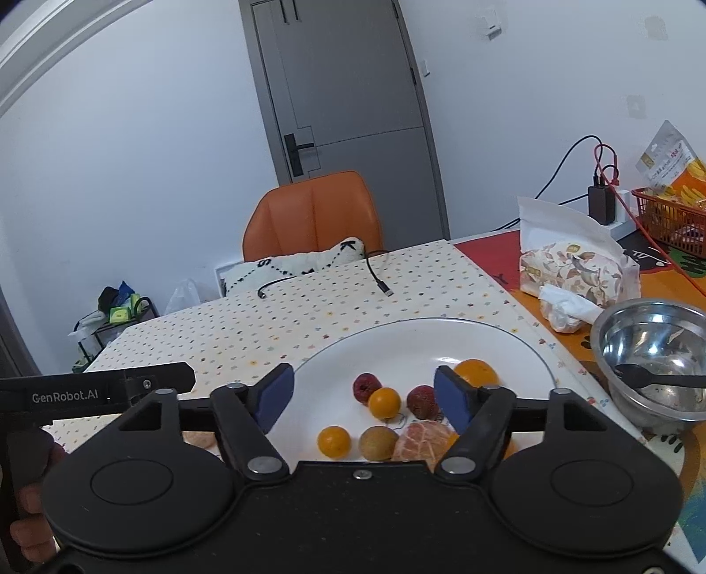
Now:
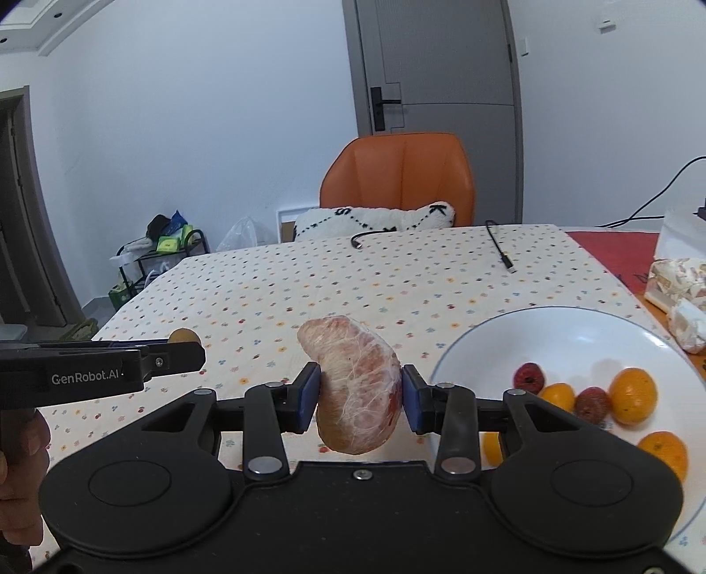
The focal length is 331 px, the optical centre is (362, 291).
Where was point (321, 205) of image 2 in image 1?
[245, 260]
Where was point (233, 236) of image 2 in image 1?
[177, 299]
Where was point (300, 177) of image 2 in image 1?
[231, 232]
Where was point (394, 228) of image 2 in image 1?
[310, 270]
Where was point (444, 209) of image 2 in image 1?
[353, 244]
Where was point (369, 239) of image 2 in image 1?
[274, 287]
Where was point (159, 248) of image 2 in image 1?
[112, 320]
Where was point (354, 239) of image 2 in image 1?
[261, 290]
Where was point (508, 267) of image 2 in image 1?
[385, 291]
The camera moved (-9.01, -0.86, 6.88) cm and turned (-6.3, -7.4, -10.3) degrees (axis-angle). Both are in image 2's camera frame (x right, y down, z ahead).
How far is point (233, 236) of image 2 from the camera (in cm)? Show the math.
Match in image 1: (177, 299)
Lens distortion: too large to triangulate
Estimated depth ≈ 160.5 cm
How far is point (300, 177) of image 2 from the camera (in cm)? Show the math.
Match in image 1: (231, 232)
Lens distortion: too large to triangulate
Estimated depth ≈ 170.4 cm
